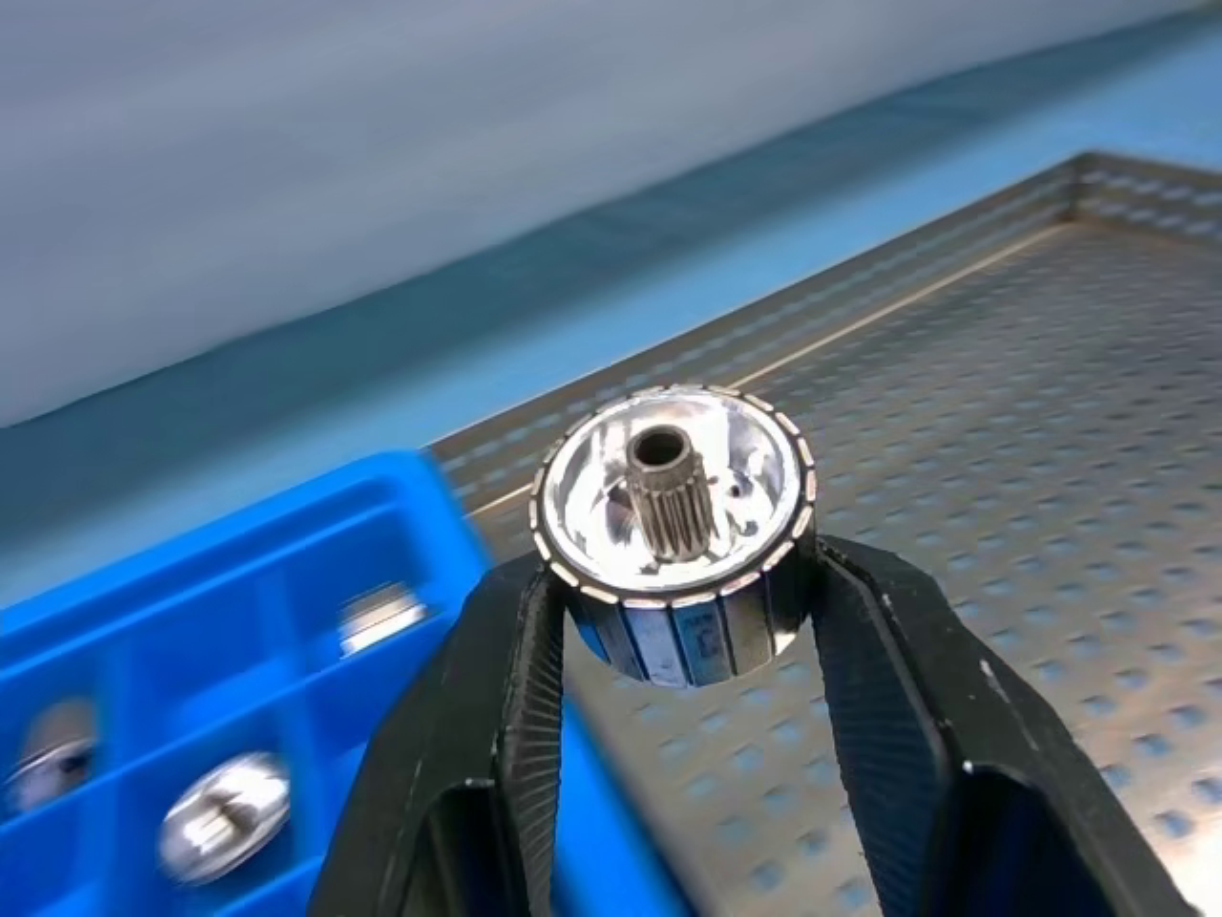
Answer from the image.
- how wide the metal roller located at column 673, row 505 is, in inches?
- about 1.3 in
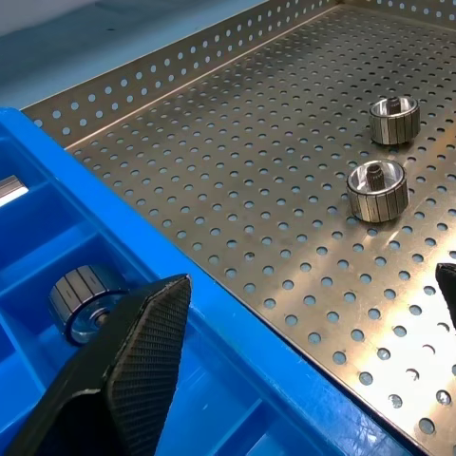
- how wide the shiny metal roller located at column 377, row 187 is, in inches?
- about 1.5 in
